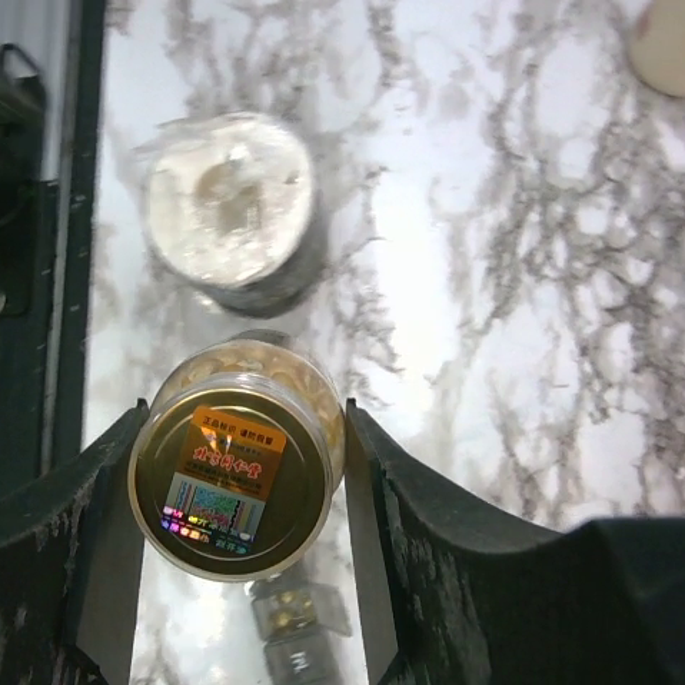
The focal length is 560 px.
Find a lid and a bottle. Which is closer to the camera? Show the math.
Lid: pixel (230, 475), depth: about 11.2 cm
Bottle: pixel (678, 39), depth: about 33.9 cm
Depths: 11.2 < 33.9
Answer: lid
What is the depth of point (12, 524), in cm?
7.5
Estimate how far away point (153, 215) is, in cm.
31.5
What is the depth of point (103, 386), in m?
0.414
